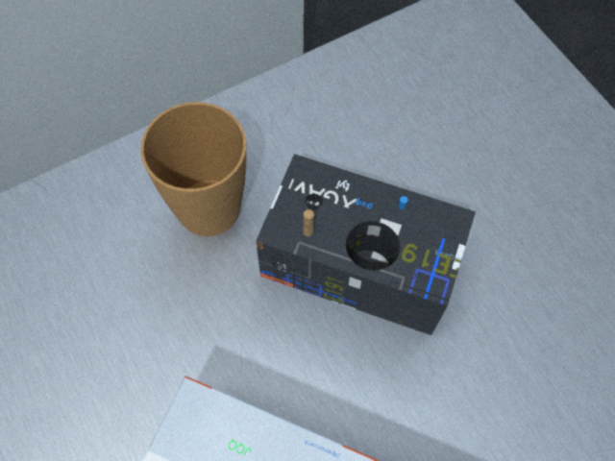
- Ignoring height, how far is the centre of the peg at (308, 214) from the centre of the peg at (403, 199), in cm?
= 6.2
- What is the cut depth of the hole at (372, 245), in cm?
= 4.5
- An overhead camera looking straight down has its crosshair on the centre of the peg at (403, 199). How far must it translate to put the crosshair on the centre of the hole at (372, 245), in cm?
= 3.4
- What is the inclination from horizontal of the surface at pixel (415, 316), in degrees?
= 90
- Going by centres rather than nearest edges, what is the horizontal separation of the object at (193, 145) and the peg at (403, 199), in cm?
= 13.4
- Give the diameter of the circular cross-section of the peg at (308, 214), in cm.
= 0.6
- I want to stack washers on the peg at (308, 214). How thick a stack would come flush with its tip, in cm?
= 2.4
